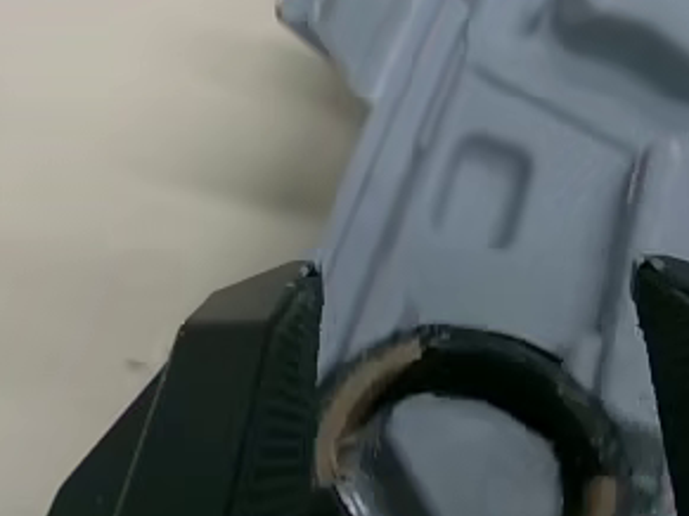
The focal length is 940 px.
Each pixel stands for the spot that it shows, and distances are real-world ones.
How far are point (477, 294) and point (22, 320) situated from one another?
0.07 meters

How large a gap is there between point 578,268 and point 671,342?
5.8cm

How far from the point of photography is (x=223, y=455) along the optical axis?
0.07 metres

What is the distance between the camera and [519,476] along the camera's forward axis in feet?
0.41

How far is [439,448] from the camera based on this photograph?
0.13m

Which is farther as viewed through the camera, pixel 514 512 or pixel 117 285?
pixel 117 285

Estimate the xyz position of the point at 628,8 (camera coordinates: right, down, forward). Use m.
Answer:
(0.052, -0.045, 0.165)

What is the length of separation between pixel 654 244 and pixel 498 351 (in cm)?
3.2

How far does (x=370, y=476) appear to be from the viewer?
125mm

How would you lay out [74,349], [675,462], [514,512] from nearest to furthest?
1. [675,462]
2. [514,512]
3. [74,349]

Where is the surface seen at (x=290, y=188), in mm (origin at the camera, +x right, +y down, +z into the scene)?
(-10, -12, 165)

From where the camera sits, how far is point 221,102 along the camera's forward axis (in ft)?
0.57

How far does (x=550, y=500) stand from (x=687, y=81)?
8.3 centimetres

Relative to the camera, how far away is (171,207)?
0.16 metres

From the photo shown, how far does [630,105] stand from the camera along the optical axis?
0.539 ft

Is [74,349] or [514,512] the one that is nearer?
[514,512]

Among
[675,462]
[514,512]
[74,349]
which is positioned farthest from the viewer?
[74,349]

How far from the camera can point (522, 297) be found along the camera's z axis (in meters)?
0.14

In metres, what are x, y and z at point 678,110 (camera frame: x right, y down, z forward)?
(0.060, -0.027, 0.165)

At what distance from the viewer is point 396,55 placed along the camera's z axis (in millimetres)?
152
